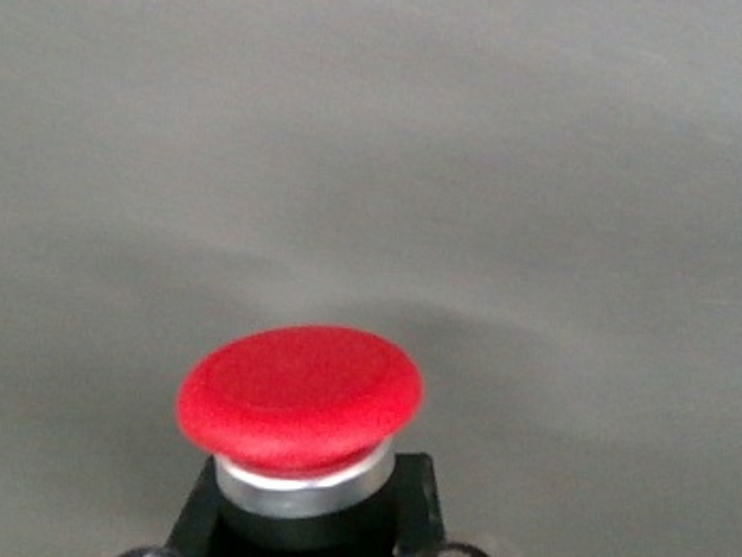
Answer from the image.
the red button span across: 3.8 centimetres.
viewer distance to the red button: 12.4 centimetres.
